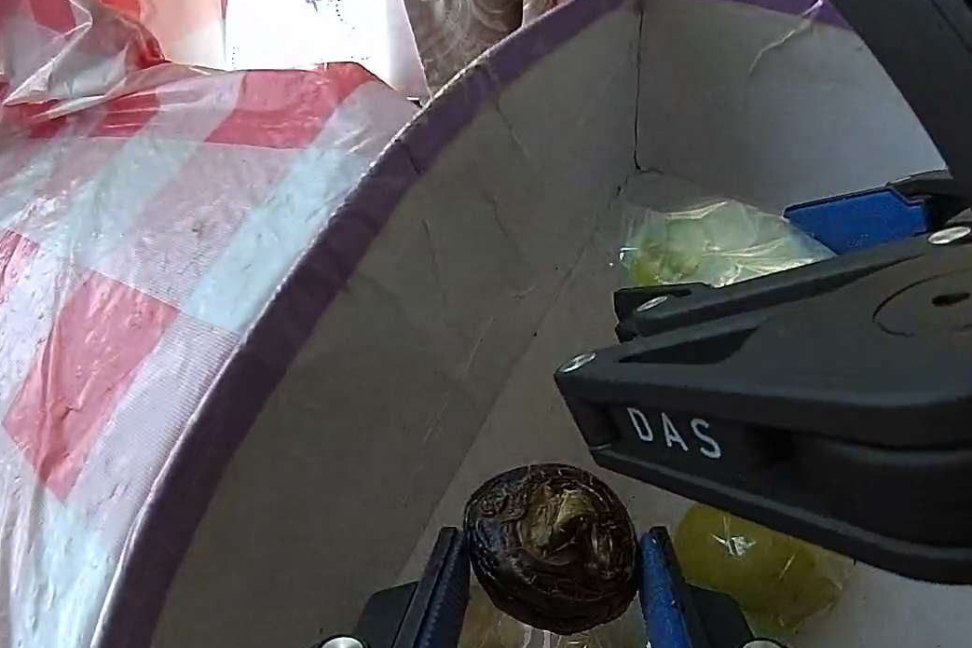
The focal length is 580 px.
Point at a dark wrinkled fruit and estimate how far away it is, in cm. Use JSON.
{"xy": [553, 545], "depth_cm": 11.2}
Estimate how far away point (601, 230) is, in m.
0.260
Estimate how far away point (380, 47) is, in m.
0.904
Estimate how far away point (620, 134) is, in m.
0.242
